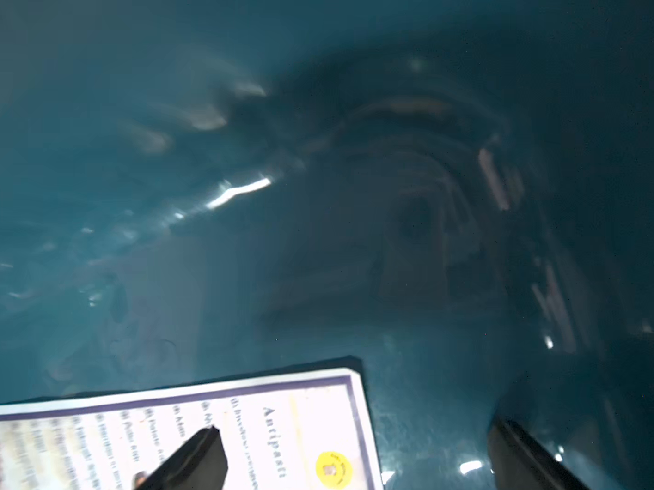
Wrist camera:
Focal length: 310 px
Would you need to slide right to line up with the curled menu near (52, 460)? nope
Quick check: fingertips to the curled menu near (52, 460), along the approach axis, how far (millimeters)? 21 millimeters
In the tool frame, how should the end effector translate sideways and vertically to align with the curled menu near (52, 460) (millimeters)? left by 133 millimeters, down by 42 millimeters
